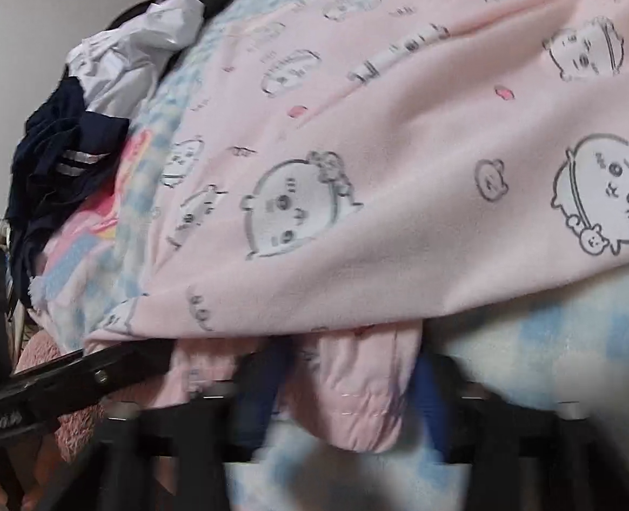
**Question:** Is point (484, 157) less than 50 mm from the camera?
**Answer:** No

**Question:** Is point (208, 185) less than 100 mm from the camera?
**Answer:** No

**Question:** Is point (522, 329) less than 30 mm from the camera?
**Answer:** No

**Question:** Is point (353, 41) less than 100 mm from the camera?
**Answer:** No

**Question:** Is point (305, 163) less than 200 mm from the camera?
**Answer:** Yes

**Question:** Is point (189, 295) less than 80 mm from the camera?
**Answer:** No

